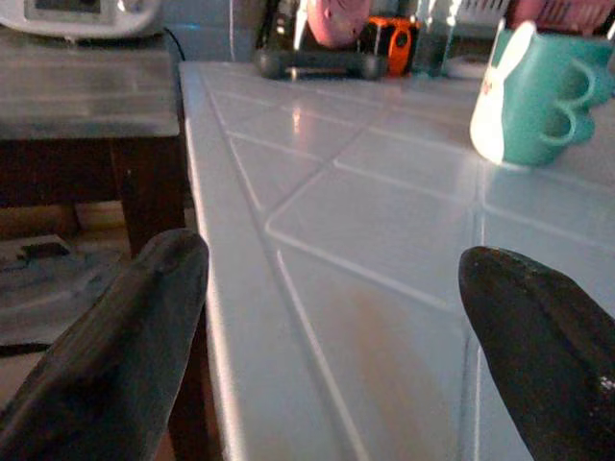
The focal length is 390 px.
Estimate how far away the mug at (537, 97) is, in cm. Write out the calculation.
Actual span ~ 7.5 cm
Endpoints: (482, 84), (587, 110)
Span in the image = sqrt((587 - 482)**2 + (110 - 84)**2) = 108 px
Distance = focal length * actual span / span in the image = 390 * 7.5 / 108 = 27.1 cm
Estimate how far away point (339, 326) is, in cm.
14.8
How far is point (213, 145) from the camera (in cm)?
29.9
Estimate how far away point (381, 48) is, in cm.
60.4
